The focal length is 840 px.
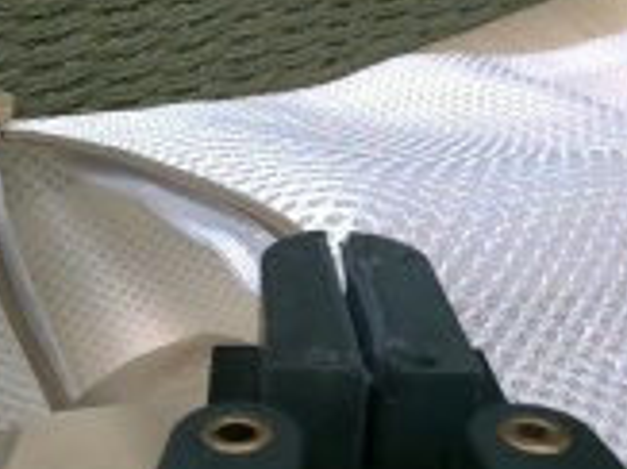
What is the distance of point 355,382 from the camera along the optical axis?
0.259ft

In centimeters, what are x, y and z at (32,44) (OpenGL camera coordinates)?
(-8.9, 6.0, -26.0)

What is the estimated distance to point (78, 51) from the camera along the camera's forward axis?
27.3 cm

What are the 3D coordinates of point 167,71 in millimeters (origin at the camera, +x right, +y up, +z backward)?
(-54, 60, -304)

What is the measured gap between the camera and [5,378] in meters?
0.208

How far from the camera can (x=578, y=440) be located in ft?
0.234

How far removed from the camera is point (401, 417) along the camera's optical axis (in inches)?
3.08

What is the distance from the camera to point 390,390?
78 millimetres

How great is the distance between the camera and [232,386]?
9.0 centimetres

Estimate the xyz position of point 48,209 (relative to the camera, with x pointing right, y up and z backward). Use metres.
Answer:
(-0.060, 0.006, -0.184)

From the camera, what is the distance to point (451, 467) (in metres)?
0.076

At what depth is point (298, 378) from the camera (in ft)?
0.257
